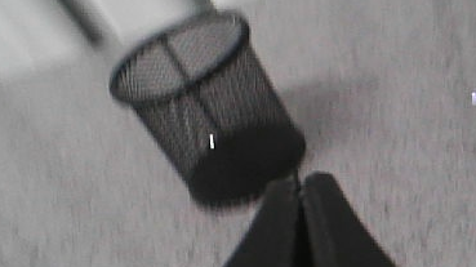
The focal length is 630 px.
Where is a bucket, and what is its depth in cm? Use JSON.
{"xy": [209, 107], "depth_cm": 34.2}
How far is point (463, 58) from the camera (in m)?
0.412
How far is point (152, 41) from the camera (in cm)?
40.0
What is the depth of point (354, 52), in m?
0.475
